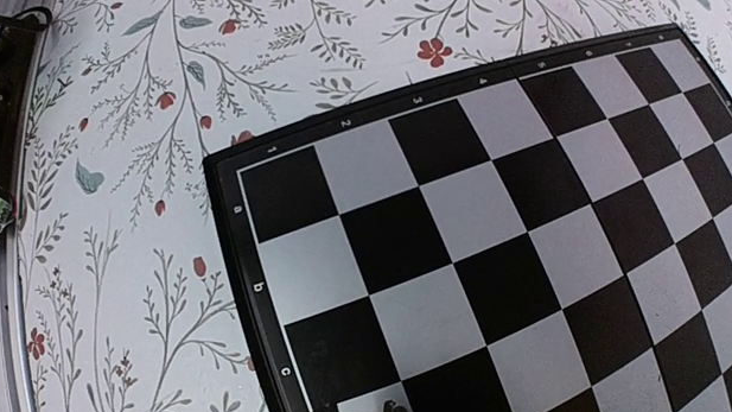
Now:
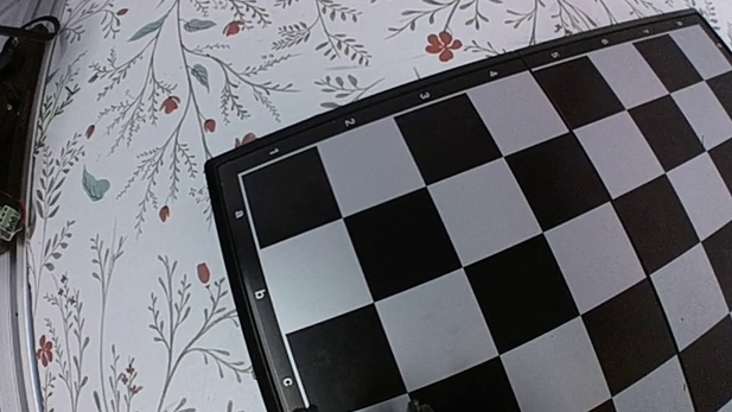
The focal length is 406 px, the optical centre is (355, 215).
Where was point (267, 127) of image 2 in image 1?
[263, 126]
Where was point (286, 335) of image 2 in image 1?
[284, 326]
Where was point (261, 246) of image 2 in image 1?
[260, 241]
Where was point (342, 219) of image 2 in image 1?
[338, 215]
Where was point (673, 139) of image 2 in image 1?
[651, 147]
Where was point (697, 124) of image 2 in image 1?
[673, 133]
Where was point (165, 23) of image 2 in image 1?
[160, 18]
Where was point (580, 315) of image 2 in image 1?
[562, 309]
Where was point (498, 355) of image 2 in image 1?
[486, 346]
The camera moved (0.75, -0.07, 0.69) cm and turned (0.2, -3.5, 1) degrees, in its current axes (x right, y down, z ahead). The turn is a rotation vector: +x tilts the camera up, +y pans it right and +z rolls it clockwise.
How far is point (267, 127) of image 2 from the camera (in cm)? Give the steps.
Match in image 1: (263, 126)
Lens distortion: small
With the camera's turn undone = (263, 126) rotated by (-0.2, 3.5, -1) degrees = (287, 130)
Shift in x = 287 - 267 = 20 px
Pixels from centre = 287 - 355 = -68 px
Depth = (focal length * move right - pixels from centre * move ahead) / shift = (406 * 0.75 - (-68) * 0.69) / 20 = (304.5 - (-46.92)) / 20 = 351.42 / 20 = 17.6 cm
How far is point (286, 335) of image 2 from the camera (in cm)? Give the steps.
Match in image 1: (284, 326)
Lens distortion: small
With the camera's turn undone = (284, 326) rotated by (-0.2, 3.5, -1) degrees = (311, 328)
Shift in x = 311 - 286 = 25 px
Pixels from centre = 311 - 355 = -44 px
Depth = (focal length * move right - pixels from centre * move ahead) / shift = (406 * 0.75 - (-44) * 0.69) / 25 = (304.5 - (-30.36)) / 25 = 334.86 / 25 = 13.4 cm
